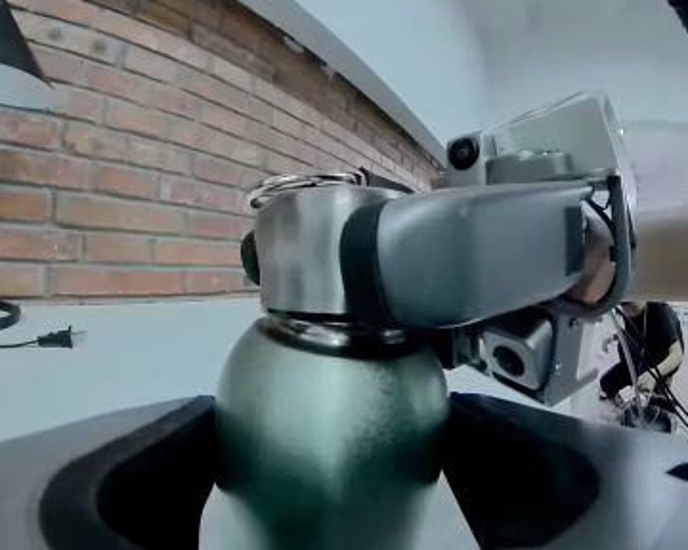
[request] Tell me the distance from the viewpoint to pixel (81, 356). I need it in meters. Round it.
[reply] Approximately 0.22 m.
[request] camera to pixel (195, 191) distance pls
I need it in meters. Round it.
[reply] The depth is 0.53 m.
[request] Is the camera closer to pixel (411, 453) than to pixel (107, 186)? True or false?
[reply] True
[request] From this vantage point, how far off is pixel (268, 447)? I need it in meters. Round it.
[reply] I'd say 0.08 m.
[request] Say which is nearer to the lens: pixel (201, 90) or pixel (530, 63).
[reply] I'd say pixel (201, 90).
